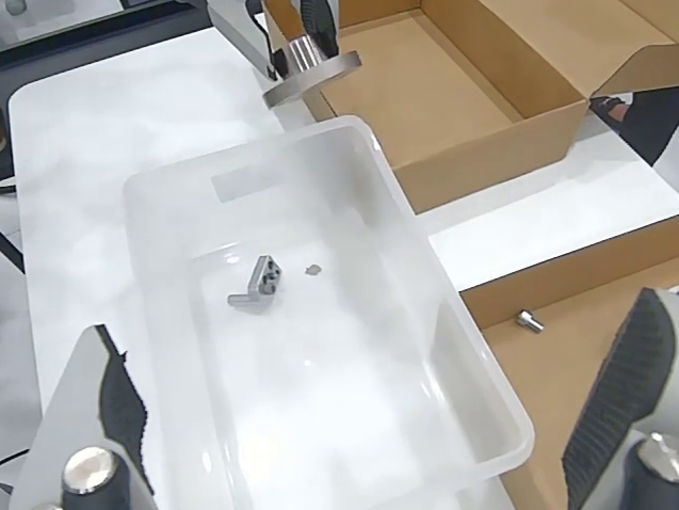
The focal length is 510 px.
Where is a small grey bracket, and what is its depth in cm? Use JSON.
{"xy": [258, 282], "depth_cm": 42.9}
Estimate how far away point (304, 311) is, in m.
0.428
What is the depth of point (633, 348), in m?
0.093
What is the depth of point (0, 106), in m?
0.834
